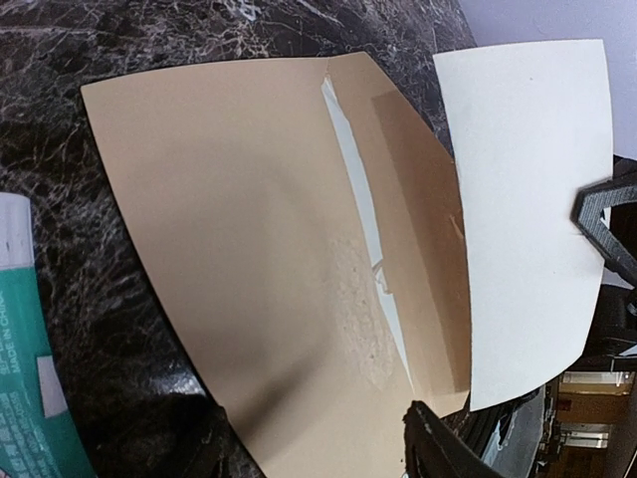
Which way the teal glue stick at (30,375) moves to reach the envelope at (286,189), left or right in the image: right.
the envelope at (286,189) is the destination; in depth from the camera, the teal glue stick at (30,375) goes farther
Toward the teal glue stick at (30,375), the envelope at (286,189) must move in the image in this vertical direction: down.
